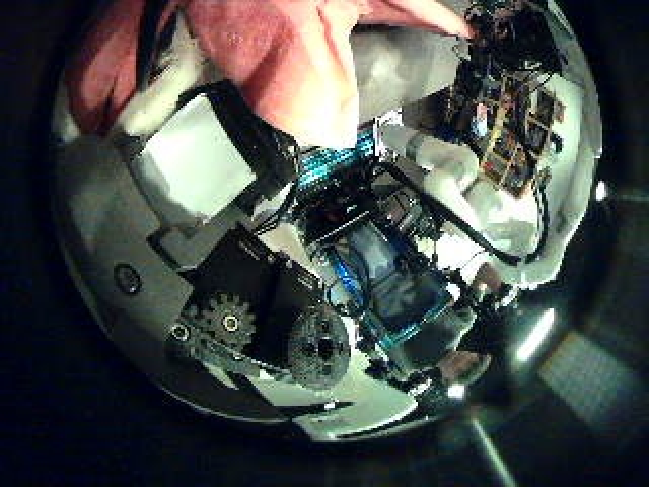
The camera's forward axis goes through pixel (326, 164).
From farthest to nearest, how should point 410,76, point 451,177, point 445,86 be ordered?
point 445,86
point 410,76
point 451,177

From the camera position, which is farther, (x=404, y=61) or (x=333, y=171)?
(x=333, y=171)

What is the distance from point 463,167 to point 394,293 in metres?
0.618

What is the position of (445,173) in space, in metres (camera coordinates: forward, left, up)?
(0.289, -0.265, -0.021)

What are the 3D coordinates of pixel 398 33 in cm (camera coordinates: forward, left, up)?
(27.5, -17.4, 31.8)

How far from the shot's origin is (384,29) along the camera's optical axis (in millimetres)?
259

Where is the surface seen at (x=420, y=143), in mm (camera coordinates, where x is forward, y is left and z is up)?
(388, -264, 60)

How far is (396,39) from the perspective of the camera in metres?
0.282

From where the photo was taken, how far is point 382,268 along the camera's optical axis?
612 millimetres

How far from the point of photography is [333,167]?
19.91 inches

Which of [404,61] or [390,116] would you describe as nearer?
[404,61]

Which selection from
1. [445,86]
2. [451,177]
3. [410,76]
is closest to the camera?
[451,177]

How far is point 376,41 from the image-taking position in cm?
26.9

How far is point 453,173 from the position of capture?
27.7cm

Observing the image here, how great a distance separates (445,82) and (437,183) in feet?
1.361

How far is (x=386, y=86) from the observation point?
1.103ft

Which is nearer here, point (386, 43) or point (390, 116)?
point (386, 43)

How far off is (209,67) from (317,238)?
0.453 meters

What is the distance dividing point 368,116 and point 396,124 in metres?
0.187

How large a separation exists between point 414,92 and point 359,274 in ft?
2.573

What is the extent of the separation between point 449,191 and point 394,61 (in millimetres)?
326

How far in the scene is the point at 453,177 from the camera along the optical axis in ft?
0.895

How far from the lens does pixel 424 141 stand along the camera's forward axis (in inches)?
15.08
